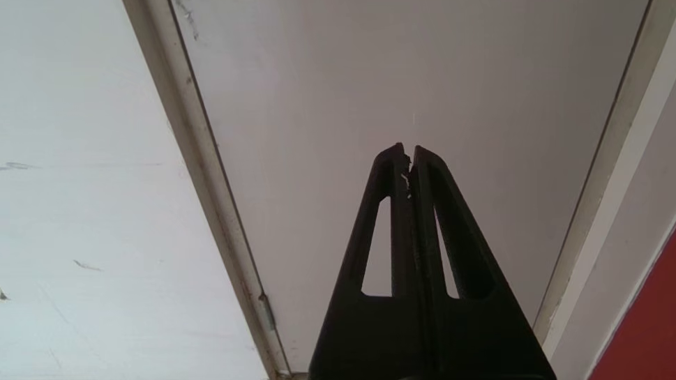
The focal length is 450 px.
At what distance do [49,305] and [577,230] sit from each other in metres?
0.895

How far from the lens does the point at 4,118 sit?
564 millimetres

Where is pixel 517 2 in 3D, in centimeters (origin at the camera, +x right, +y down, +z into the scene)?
(18.8, -19.7, 45.7)

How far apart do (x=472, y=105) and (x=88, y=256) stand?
2.018 ft

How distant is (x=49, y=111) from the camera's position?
0.553m

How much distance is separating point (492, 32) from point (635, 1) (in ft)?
0.486

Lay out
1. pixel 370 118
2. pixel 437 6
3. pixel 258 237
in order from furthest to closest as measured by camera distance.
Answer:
pixel 258 237 → pixel 370 118 → pixel 437 6

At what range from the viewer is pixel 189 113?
0.575 m

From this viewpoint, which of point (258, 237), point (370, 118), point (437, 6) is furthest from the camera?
point (258, 237)

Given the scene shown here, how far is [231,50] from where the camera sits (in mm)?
516

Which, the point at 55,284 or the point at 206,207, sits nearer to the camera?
the point at 206,207

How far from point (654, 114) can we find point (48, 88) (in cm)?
69.6

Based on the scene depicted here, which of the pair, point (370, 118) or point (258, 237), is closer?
point (370, 118)

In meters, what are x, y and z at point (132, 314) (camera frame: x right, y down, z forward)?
(-0.363, 0.222, 0.832)

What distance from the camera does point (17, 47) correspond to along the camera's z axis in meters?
0.501

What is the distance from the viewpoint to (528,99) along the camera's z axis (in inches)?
20.81

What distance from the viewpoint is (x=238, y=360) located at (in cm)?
92.1

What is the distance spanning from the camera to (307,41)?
1.646 feet

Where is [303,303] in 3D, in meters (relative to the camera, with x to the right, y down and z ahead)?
(-0.061, 0.205, 0.827)

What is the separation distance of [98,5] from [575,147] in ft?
1.883

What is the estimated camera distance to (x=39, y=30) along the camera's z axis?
1.594ft

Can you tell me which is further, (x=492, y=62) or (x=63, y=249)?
(x=63, y=249)

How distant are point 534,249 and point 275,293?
1.460ft
